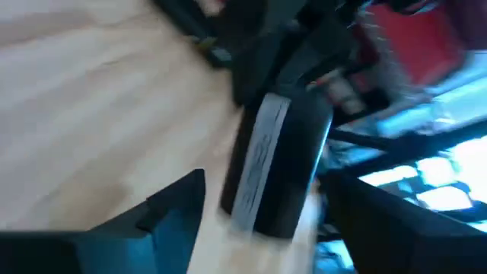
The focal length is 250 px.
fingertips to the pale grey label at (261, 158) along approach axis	0.01 meters
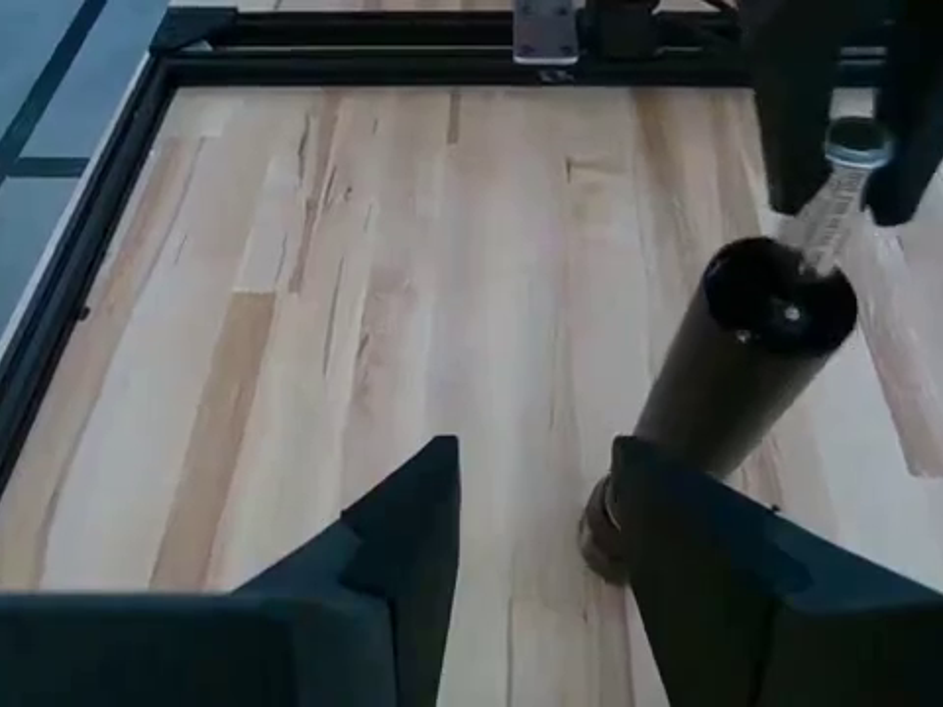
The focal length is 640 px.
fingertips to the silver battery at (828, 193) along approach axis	0.05 meters
